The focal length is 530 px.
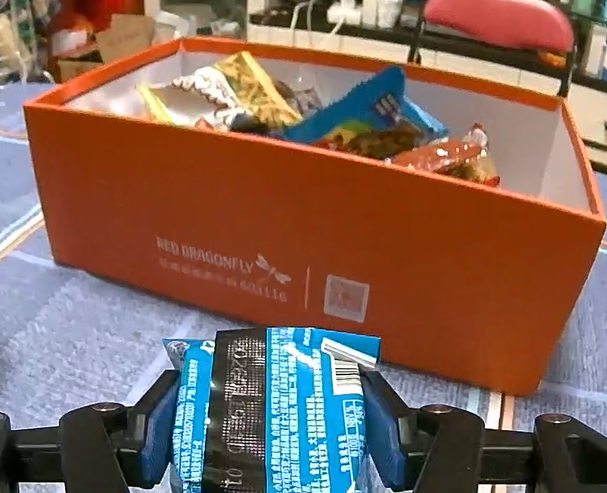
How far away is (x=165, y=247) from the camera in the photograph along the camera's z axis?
0.267 meters

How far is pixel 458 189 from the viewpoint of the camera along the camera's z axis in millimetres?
199

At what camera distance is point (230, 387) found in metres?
0.119

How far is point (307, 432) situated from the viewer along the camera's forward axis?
0.111m

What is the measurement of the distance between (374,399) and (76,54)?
1651 mm

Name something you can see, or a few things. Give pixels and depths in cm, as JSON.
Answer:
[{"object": "orange cardboard box", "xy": [265, 211], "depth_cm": 23.5}]

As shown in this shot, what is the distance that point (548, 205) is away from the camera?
0.622 ft

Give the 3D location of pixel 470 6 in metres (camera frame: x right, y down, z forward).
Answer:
(0.328, -0.465, 0.943)

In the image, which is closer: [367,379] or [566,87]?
[367,379]

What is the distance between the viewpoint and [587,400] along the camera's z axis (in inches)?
9.56

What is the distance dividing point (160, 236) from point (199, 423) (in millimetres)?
166

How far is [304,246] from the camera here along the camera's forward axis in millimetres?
237

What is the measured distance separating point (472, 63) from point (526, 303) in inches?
53.56

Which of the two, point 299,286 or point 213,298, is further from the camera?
point 213,298

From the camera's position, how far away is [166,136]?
0.231 metres

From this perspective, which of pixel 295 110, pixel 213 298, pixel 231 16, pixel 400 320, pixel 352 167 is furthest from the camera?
pixel 231 16

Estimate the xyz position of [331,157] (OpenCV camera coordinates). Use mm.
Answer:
(11, -35, 210)

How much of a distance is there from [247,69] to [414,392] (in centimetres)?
20.2
